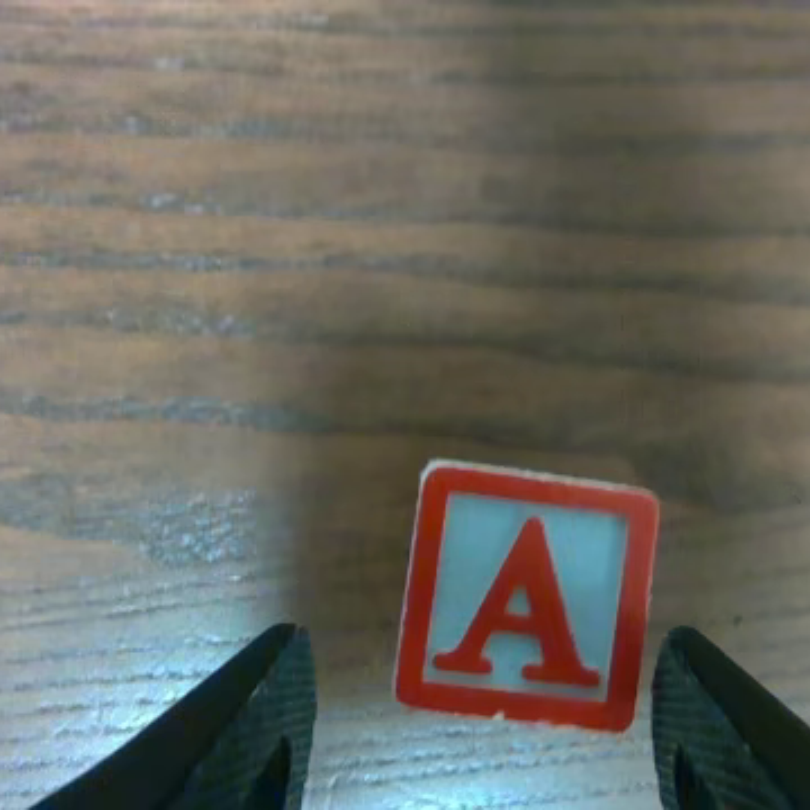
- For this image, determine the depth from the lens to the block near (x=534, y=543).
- 8.5 cm
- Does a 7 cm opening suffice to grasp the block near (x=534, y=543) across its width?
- yes
